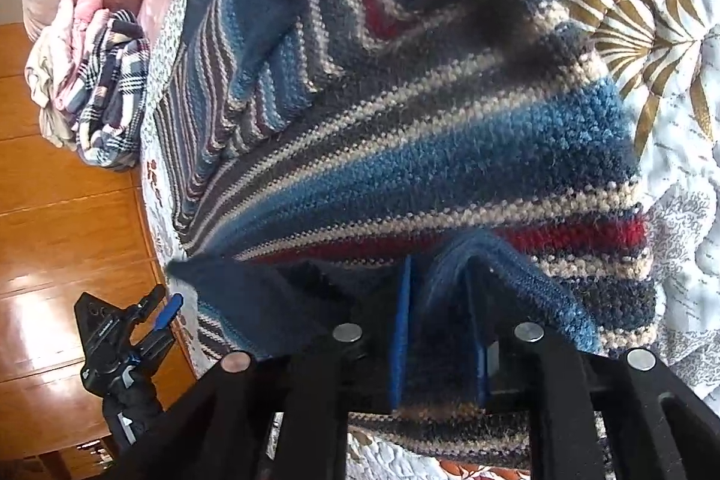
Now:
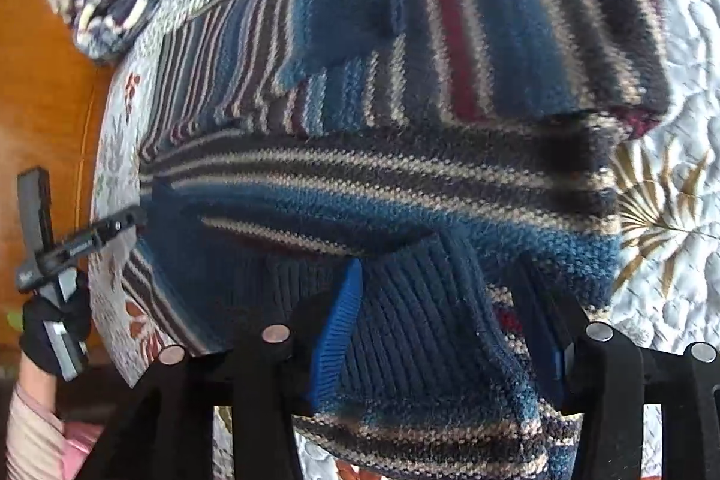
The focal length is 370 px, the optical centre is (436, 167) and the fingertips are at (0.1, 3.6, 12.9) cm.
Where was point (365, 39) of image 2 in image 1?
[280, 14]
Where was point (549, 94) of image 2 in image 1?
out of view
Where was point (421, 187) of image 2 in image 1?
[381, 128]
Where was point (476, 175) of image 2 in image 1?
[425, 87]
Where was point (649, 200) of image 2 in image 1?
[632, 22]
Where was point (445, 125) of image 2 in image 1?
[375, 53]
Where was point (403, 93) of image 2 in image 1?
[328, 44]
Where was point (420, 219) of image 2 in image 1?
[393, 162]
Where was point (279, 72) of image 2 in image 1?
[230, 88]
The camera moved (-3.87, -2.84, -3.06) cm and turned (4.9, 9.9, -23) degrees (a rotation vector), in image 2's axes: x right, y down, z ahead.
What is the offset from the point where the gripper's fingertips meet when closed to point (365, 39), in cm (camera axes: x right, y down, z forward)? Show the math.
Same point in image 1: (280, 14)
Lens distortion: large, but it mostly cancels out here
With the camera's turn undone = (280, 14) rotated by (-4.9, -9.9, 23) degrees = (280, -23)
Disparity in x = 280 - 365 = -85 px
Pixels from centre = 280 - 436 = -156 px
Depth = (focal length × move right - pixels from centre × move ahead) / disparity = (370 × (-3.87) - (-156) × (-3.06)) / (-85) = (-1431.9 - 477.36) / (-85) = -1909.26 / (-85) = 22.5 cm
Right of the camera ≈ -4.5 cm
Down from the camera ≈ -8.3 cm
From the fingertips = (right, down, depth) - fingertips = (-4.5, -8.3, 22.5) - (0.1, 3.6, 12.9) = (-4.6, -11.9, 9.6) cm
Would the fingertips close on that exact spot? no
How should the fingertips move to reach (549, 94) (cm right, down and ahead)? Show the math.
Same point in image 1: out of view, so can't triangulate
Depth by eye ≈ 15.1 cm
Right of the camera ≈ 4.9 cm
Down from the camera ≈ -3.1 cm
From the fingertips = (right, down, depth) - fingertips = (4.9, -3.1, 15.1) - (0.1, 3.6, 12.9) = (4.8, -6.7, 2.2) cm
Would the fingertips close on that exact spot? no
